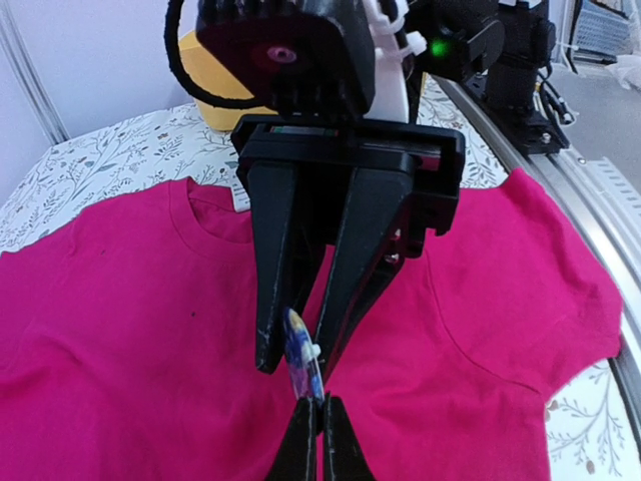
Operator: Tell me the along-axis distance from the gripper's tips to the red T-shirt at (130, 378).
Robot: 67 millimetres
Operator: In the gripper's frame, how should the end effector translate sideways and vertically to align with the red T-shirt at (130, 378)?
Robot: left by 123 millimetres and down by 78 millimetres
